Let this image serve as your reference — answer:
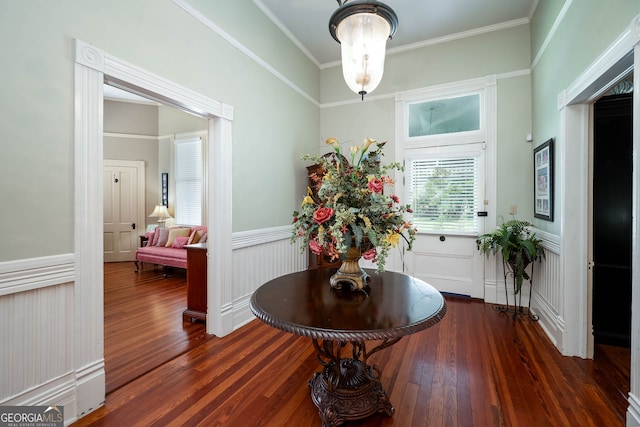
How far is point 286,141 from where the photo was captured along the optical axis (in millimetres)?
3900

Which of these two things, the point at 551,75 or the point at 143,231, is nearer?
the point at 551,75

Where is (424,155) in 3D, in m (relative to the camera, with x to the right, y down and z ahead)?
(1.53, -0.85, 4.14)

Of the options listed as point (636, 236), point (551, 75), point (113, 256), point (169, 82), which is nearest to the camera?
point (636, 236)

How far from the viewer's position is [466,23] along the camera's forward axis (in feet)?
12.2

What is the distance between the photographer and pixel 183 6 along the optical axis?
241 cm

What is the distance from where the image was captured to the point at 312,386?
6.43 feet

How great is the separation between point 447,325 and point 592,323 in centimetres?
121

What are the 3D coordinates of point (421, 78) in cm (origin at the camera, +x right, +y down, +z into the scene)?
(150, -199, 417)

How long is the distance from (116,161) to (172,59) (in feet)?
18.5

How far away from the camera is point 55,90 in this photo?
5.43 ft

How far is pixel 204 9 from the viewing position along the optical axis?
8.54 feet

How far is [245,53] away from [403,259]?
135 inches

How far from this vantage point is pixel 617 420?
5.66ft

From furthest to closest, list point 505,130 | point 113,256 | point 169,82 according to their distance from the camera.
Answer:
point 113,256 → point 505,130 → point 169,82

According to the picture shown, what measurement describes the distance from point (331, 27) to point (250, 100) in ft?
4.94

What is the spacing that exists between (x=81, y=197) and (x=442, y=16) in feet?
14.0

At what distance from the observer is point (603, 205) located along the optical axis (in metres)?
2.59

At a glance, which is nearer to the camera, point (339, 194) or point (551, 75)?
point (339, 194)

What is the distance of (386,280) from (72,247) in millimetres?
2050

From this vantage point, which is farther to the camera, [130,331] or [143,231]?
[143,231]

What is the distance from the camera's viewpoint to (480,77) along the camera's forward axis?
3.86 m

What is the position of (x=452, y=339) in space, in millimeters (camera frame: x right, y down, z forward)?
(1309, 1245, 2791)
